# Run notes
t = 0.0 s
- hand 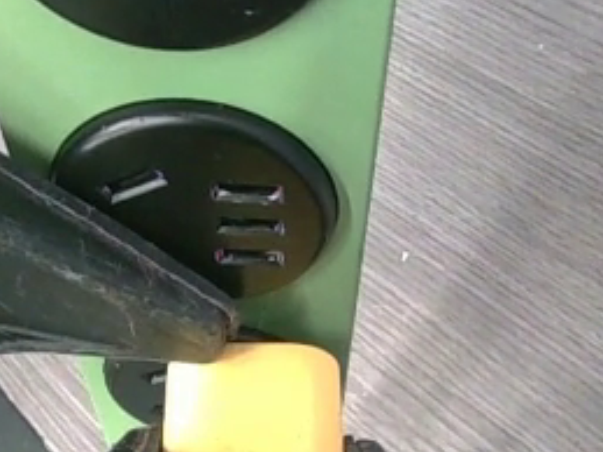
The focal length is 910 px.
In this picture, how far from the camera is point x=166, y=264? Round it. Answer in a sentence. The depth is 5 inches.
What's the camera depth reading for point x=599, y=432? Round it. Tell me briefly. 10 inches, roughly.
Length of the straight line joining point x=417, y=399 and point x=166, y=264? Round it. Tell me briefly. Just about 8 inches.
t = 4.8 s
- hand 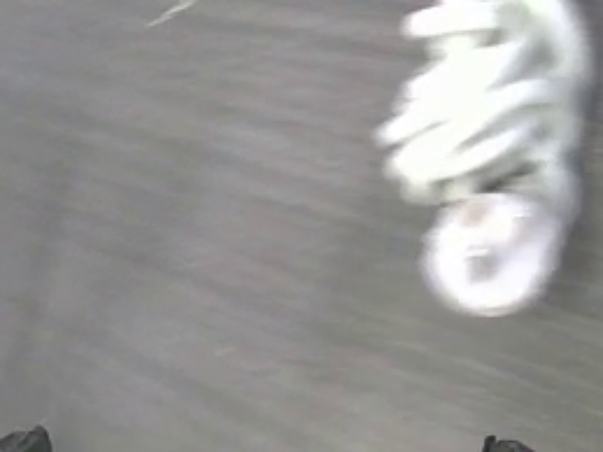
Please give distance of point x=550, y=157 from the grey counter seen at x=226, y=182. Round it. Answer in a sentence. It's about 5 inches.
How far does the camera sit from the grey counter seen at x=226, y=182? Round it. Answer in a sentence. It's 14 inches away.
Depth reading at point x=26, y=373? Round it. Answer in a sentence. That's 16 inches.
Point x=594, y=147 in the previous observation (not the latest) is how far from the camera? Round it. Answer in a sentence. The camera is 11 inches from point x=594, y=147 in the previous observation (not the latest).
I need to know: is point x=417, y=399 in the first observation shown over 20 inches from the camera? no
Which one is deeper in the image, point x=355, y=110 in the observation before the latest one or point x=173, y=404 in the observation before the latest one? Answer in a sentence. It would be point x=173, y=404 in the observation before the latest one.
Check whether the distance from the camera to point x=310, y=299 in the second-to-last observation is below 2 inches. no
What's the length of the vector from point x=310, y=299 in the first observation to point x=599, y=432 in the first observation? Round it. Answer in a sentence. I'd say 7 inches.
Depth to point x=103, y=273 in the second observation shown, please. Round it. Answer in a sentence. It's about 15 inches away.
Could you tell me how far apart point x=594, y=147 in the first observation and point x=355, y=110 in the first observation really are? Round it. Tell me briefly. Approximately 7 inches.
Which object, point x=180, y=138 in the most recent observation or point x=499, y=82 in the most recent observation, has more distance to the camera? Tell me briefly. Farther: point x=180, y=138 in the most recent observation
